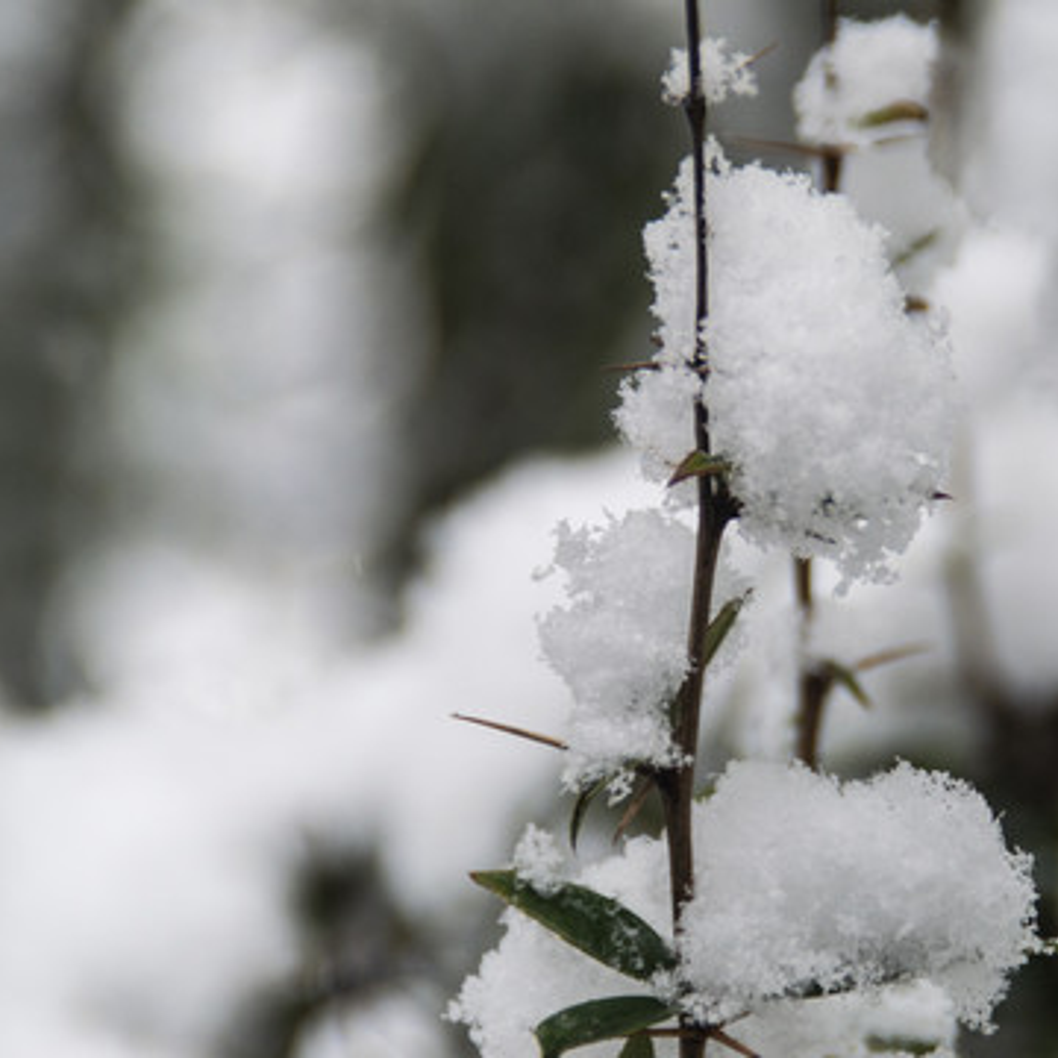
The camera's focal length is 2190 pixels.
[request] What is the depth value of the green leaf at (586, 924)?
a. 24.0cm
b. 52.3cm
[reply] a.
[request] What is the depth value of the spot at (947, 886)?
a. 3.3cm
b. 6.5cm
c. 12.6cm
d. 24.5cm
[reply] d.
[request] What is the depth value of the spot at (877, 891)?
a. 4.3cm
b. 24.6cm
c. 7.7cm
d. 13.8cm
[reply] b.
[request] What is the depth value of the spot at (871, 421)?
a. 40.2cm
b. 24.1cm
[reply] b.
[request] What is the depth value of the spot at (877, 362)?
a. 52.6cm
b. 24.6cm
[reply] b.
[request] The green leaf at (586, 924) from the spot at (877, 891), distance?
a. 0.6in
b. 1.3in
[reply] b.
